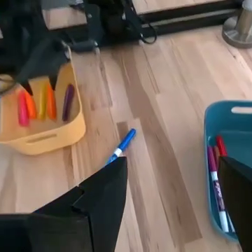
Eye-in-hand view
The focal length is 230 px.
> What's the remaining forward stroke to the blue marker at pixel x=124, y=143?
0.270 metres
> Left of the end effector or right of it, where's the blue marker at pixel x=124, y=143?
Left
